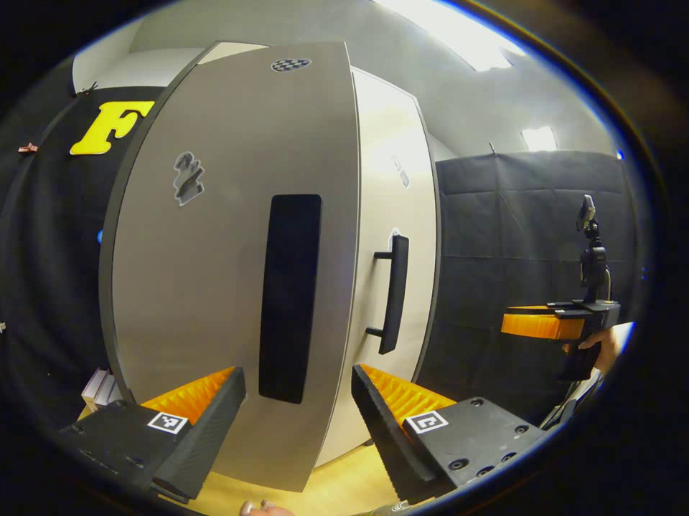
[request] Where along the depth axis is the point at x=461, y=230, counting from the camera?
[reply] approx. 114.4 centimeters
[request] Tell me the distance between the camera and the point at x=457, y=312.
[reply] approx. 105.7 centimeters
[request] What's the depth of the point at x=452, y=219 in this frame?
[reply] approx. 120.1 centimeters
[request] Give me the range from the camera to the point at x=476, y=205.
[reply] approx. 108.8 centimeters
[request] What depth does the camera see the point at x=461, y=236 at?
[reply] approx. 113.9 centimeters
